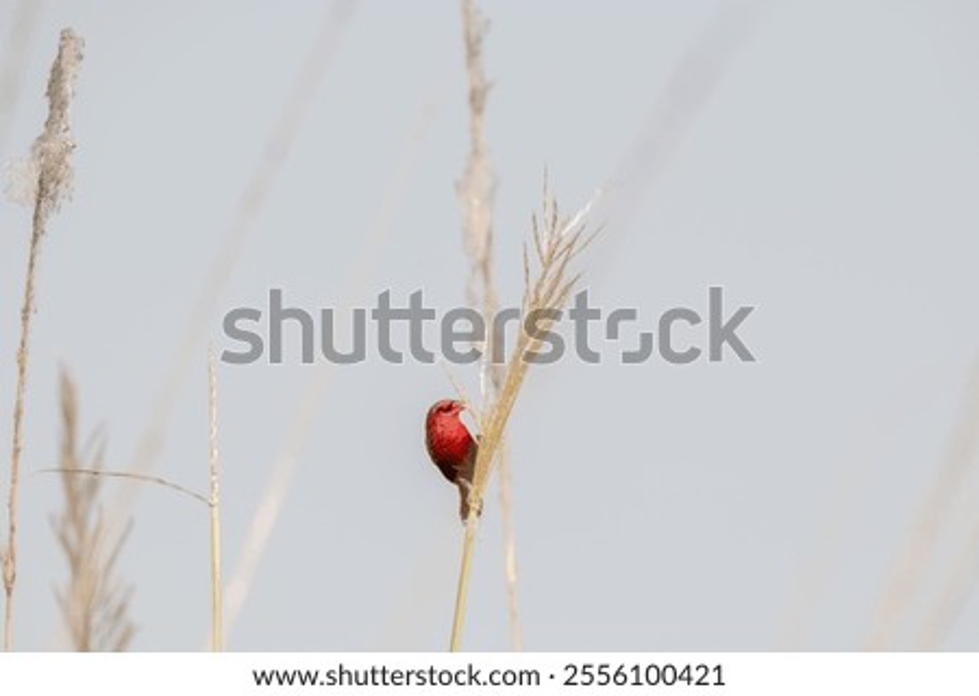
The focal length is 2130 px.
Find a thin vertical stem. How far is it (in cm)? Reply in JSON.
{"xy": [214, 512], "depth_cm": 156.0}
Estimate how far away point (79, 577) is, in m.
1.574
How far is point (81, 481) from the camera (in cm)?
160.4
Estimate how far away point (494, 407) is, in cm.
147.9
